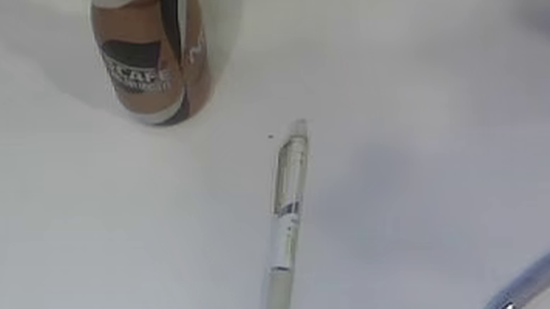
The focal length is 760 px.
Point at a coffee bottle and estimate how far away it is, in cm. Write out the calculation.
Location: (145, 5)
Endpoints: (95, 28), (198, 8)
Apparent size = sqrt((198 - 95)^2 + (28 - 8)^2) = 105 px
True size ≈ 5.3 cm
Depth = focal length * true size / apparent size = 760 * 5.3 / 105 = 38.4 cm
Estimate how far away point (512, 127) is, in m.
0.45
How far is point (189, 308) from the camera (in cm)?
42.2
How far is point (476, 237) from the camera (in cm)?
42.9
